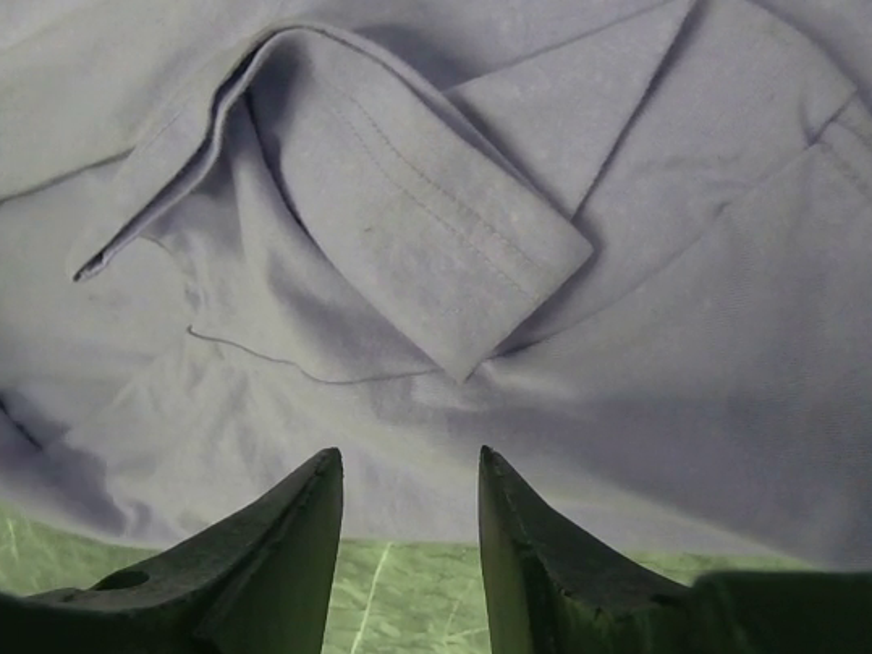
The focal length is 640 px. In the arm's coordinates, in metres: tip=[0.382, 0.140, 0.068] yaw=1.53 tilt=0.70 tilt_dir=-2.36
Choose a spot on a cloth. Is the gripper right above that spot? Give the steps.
Cloth: at (613, 243)
Spot straight below the gripper: (506, 386)
Offset right in the picture ≈ 0.027 m
Offset up in the picture ≈ 0.045 m
Picture right, in the arm's axes = (cos(yaw), sin(yaw)) = (cos(1.53), sin(1.53)) = (0.041, 0.999)
Picture up, in the arm's axes = (-sin(yaw), cos(yaw)) = (-0.999, 0.041)
Move = offset right × picture right + offset up × picture up = 0.027 × (0.041, 0.999) + 0.045 × (-0.999, 0.041) = (-0.044, 0.029) m
Target = tip + move = (0.382, 0.140) + (-0.044, 0.029) = (0.338, 0.169) m
Length of the move = √((-0.044)² + 0.029²) = 0.053 m
Lined up (within 0.02 m)? 0.053 ≥ 0.02, so no
